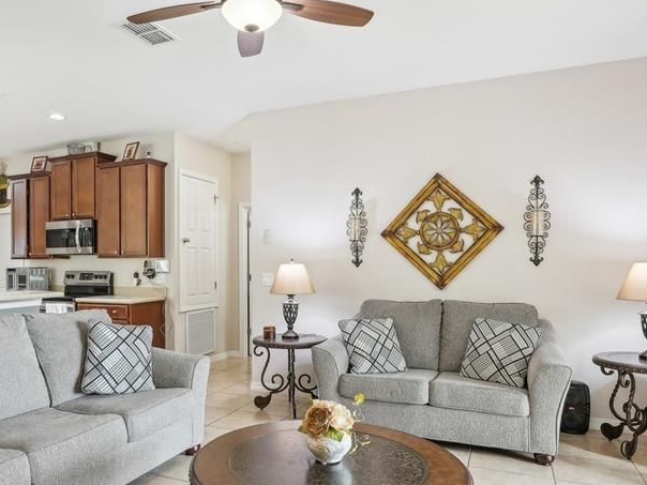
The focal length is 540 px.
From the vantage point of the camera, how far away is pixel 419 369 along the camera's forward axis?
13.2 feet

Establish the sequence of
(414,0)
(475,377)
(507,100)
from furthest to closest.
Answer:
(507,100)
(475,377)
(414,0)

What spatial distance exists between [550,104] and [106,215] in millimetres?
4367

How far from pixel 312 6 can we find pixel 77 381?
7.76ft

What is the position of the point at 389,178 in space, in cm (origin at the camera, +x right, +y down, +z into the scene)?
(53, -54, 472)

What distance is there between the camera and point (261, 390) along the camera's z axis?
4942mm

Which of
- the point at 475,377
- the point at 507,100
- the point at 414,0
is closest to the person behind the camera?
the point at 414,0

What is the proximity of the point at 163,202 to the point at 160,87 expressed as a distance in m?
1.71

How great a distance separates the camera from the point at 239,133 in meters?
5.82

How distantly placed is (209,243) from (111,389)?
3.52 m

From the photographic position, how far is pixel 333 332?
478 cm

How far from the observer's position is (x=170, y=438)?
117 inches

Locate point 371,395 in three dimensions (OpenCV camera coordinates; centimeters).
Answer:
(31, 104, 368)

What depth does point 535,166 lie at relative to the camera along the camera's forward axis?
14.4 ft

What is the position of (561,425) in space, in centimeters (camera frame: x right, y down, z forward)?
(168, 132, 408)

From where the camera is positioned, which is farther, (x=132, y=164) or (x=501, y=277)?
(x=132, y=164)

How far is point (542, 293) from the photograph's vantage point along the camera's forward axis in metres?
4.31

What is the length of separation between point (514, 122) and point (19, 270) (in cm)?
573

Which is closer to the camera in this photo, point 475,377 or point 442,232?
point 475,377

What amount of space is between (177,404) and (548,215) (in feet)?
9.95

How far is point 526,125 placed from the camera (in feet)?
14.5

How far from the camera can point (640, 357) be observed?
370 centimetres

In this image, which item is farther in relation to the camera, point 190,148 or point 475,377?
point 190,148
